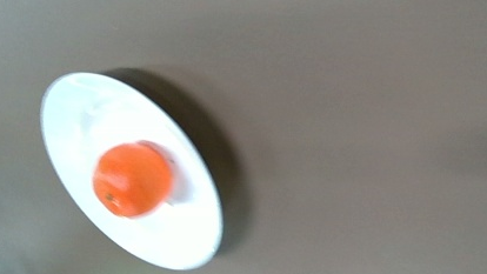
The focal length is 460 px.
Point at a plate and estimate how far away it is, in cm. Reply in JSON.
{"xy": [92, 112], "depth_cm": 44.4}
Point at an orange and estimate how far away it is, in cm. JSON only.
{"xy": [132, 180], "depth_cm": 39.6}
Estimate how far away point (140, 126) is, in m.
0.423
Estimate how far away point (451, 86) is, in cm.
28.4
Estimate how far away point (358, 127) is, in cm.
32.9
